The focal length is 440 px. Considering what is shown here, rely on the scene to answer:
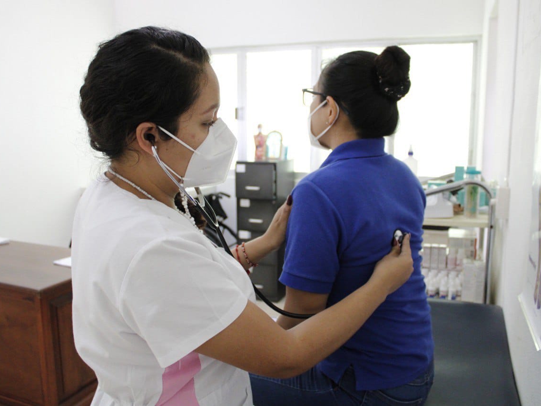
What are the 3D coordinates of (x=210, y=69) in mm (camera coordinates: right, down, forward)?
(-111, -247, 819)

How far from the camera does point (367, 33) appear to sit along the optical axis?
151 inches

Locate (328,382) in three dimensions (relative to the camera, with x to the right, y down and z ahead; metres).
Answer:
(0.14, 0.43, 1.07)

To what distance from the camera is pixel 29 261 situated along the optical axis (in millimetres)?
1977

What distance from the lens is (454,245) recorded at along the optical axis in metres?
2.36

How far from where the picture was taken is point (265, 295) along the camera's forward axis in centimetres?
371

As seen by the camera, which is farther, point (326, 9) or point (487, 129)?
point (326, 9)

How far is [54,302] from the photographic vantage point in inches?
66.5

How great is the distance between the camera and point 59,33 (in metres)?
3.69

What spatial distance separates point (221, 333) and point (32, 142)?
339cm

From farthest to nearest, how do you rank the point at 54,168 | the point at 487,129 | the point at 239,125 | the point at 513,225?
the point at 239,125 > the point at 54,168 > the point at 487,129 > the point at 513,225

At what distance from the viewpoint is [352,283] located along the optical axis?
40.9 inches

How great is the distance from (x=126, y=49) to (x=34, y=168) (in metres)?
3.24

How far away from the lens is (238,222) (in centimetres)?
388

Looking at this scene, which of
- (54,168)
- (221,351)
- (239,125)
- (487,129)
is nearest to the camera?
(221,351)

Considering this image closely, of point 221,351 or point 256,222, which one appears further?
point 256,222

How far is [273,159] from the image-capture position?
157 inches

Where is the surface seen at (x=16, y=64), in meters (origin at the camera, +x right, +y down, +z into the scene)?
(-1.92, -1.05, 3.33)

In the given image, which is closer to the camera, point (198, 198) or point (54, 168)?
point (198, 198)

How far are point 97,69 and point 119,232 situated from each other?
286 mm

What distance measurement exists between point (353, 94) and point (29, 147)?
10.3 feet

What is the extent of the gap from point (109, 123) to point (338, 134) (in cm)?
62

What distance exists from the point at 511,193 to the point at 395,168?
0.80 metres
